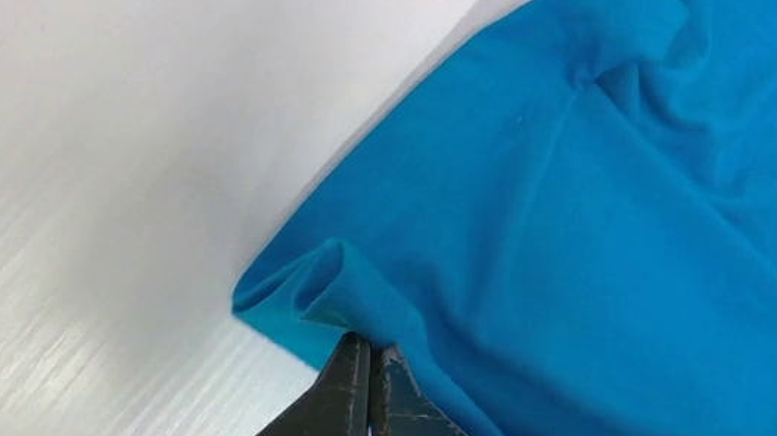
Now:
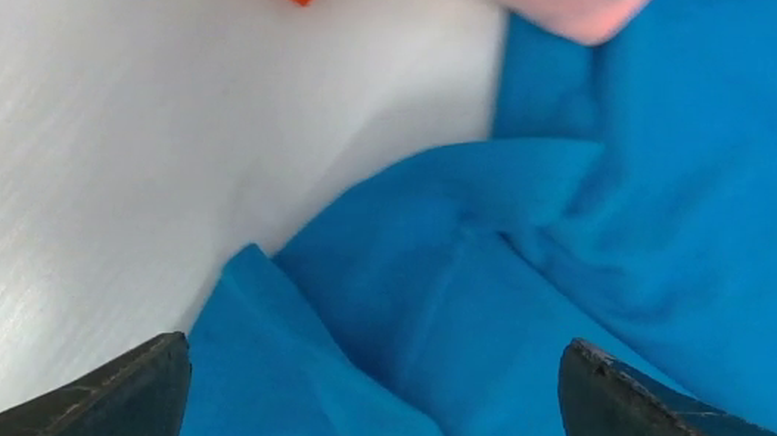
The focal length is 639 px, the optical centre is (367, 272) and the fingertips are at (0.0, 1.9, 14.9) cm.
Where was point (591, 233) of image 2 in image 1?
[683, 91]
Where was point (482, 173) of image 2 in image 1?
[602, 5]
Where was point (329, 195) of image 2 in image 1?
[464, 35]
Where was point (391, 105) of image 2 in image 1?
out of view
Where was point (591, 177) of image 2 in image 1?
[682, 36]
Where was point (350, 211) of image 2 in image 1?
[484, 47]
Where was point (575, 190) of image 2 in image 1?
[672, 41]
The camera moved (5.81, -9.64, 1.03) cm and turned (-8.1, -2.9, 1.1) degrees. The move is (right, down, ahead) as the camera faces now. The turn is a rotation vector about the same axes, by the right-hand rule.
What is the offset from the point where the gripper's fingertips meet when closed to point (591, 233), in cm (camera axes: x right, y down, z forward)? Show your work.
In image 1: (683, 91)
Lens distortion: small
With the camera's turn undone = (683, 91) rotated by (8.1, 2.9, -1.1) degrees = (738, -25)
Parallax in y = -25 - 233 = -258 px
Pixels from centre = -25 - 272 = -297 px
Depth = (focal length * move down - pixels from centre * move ahead) / parallax = (639 * (-9.64) - (-297) * 1.03) / (-258) = (-6159.96 - (-305.91)) / (-258) = -5854.05 / (-258) = 22.7 cm
Right of the camera = (x - centre x) * depth / focal length = (591 - 367) * 22.7 / 639 = 8.0 cm
Down from the camera = (y - centre y) * depth / focal length = (233 - 272) * 22.7 / 639 = -1.4 cm
Offset = (right, down, depth) - fingertips = (8.0, -1.4, 22.7) - (0.0, 1.9, 14.9) = (8.0, -3.3, 7.8) cm
Between the fingers? no
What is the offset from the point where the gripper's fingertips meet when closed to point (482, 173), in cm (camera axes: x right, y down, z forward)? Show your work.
In image 1: (602, 5)
Lens distortion: small
With the camera's turn undone = (602, 5) rotated by (8.1, 2.9, -1.1) degrees = (652, -121)
Parallax in y = -121 - 173 = -294 px
Pixels from centre = -121 - 272 = -393 px
Depth = (focal length * move down - pixels from centre * move ahead) / parallax = (639 * (-9.64) - (-393) * 1.03) / (-294) = (-6159.96 - (-404.79)) / (-294) = -5755.17 / (-294) = 19.6 cm
Right of the camera = (x - centre x) * depth / focal length = (482 - 367) * 19.6 / 639 = 3.5 cm
Down from the camera = (y - centre y) * depth / focal length = (173 - 272) * 19.6 / 639 = -3.0 cm
Offset = (right, down, depth) - fingertips = (3.5, -3.0, 19.6) - (0.0, 1.9, 14.9) = (3.5, -4.9, 4.7) cm
Between the fingers? no
